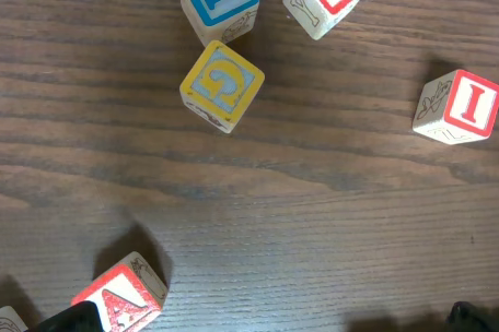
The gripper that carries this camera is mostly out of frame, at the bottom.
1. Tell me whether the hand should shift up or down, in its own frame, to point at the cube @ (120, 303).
down
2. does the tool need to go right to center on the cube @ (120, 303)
no
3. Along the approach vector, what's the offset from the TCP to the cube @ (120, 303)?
0.053 meters
